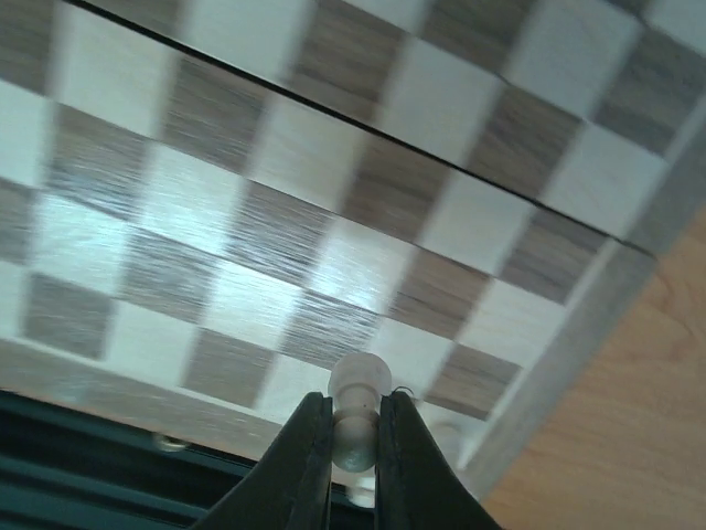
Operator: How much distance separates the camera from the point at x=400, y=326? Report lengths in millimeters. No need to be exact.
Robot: 162mm
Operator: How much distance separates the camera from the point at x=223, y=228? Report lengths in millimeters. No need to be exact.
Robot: 146mm
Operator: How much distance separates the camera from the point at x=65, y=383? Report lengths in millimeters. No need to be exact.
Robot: 169mm
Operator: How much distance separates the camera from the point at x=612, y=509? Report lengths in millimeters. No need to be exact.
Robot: 239mm
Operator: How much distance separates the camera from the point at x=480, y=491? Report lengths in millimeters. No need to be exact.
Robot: 196mm
